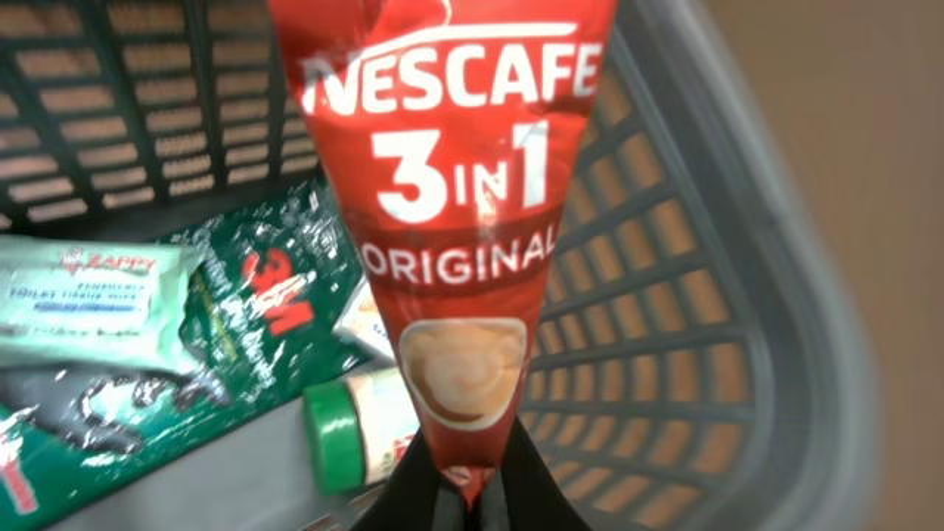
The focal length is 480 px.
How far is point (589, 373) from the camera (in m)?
0.30
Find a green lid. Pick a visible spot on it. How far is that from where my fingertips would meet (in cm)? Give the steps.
Where the fingertips would meet: at (469, 436), depth ~ 9.5 cm
Green lid: at (335, 444), depth ~ 27.6 cm
Forward = object depth - fingertip depth = 27.6 - 9.5 = 18.1 cm
Right of the fingertips ~ -7.9 cm
Down from the fingertips ~ 6.9 cm
Total distance = sqrt(forward**2 + right**2 + down**2) = sqrt(18.1**2 + (-7.9)**2 + 6.9**2) = 20.9 cm
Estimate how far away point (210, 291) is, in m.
0.31
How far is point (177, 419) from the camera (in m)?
0.28
